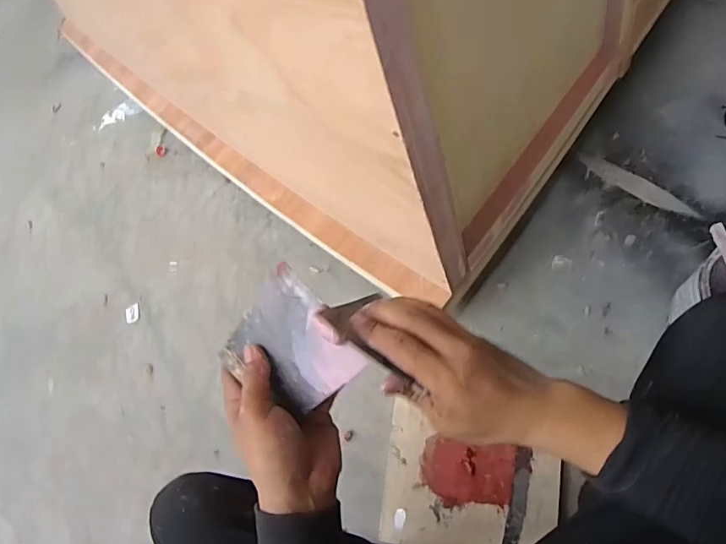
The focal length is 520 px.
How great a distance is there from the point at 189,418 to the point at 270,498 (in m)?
0.690

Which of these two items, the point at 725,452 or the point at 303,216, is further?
the point at 303,216

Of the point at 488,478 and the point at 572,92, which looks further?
the point at 572,92

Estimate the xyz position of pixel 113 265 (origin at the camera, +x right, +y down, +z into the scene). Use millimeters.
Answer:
(-628, 6, 1203)

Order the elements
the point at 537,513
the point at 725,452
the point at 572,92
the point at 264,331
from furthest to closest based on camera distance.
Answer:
the point at 572,92 > the point at 537,513 > the point at 264,331 > the point at 725,452

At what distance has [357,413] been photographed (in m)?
0.899

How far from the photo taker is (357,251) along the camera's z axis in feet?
3.044

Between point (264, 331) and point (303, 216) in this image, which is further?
point (303, 216)

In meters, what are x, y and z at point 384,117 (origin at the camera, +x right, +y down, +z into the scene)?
(0.018, -0.147, 0.486)

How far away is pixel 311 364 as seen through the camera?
401 millimetres

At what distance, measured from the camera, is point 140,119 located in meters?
1.394

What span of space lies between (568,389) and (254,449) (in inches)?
9.43

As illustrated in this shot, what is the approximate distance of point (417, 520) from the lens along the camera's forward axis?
0.789 metres

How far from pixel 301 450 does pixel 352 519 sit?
553mm

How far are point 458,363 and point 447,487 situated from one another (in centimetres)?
52.8

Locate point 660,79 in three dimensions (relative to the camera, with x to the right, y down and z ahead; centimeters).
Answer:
(66.9, -43.2, 99.0)

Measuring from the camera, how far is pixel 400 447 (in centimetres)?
84.5

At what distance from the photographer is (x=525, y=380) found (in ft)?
1.247

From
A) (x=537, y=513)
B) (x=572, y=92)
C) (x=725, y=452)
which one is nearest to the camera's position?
(x=725, y=452)

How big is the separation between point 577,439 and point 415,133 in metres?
0.326

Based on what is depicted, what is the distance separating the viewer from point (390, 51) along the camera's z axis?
411 millimetres

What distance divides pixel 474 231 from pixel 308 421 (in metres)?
0.503

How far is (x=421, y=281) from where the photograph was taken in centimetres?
87.0
